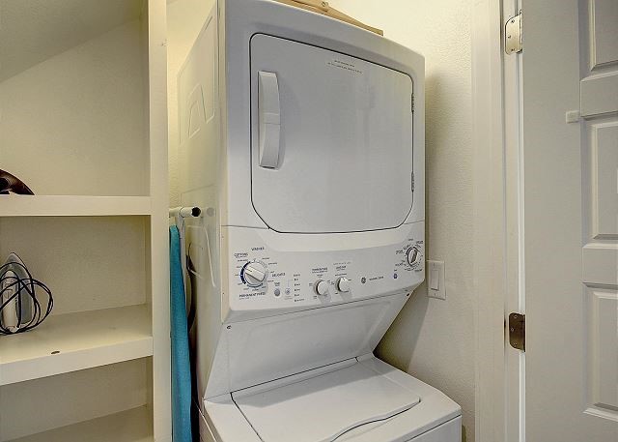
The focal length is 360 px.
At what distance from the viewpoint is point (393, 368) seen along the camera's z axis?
4.86ft

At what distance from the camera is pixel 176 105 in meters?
1.63

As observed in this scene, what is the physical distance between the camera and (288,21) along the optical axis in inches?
40.8

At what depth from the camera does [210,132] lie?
1082 mm

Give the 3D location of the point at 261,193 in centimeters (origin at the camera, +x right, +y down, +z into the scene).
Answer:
(-13, -8, 101)

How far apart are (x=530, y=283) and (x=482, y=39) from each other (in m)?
0.85

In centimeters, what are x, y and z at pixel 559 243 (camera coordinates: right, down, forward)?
(75, 7, 109)

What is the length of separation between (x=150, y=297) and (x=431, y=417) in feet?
3.33

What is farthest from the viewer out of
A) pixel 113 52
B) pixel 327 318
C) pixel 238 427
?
pixel 113 52

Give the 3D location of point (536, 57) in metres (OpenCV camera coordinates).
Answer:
(0.71, -0.51, 1.14)

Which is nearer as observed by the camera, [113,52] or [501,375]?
[501,375]

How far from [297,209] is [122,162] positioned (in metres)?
0.85

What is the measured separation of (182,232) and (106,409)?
2.66ft

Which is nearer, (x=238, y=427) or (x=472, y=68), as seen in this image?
(x=238, y=427)

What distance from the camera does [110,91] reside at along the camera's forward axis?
4.78 ft

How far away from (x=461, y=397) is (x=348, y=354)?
1.46ft

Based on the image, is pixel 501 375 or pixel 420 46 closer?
pixel 501 375

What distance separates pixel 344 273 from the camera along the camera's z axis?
3.83 feet

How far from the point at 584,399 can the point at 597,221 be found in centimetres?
52

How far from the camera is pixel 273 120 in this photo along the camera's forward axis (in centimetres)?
101

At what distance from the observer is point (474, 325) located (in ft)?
4.34

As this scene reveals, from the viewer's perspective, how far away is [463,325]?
1.37m

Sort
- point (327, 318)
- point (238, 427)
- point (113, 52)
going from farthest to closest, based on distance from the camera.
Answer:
point (113, 52), point (327, 318), point (238, 427)
